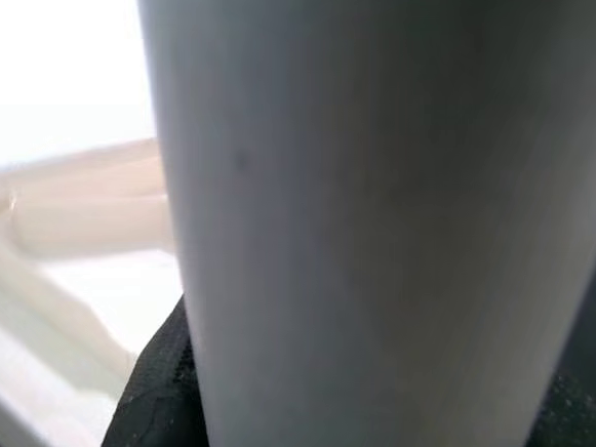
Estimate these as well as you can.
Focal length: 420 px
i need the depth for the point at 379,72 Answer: 0.040 m
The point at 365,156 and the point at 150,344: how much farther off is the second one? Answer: 0.026 m
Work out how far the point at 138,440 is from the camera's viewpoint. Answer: 0.056 m
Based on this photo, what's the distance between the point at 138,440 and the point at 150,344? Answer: 0.017 m
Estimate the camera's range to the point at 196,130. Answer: 0.050 m
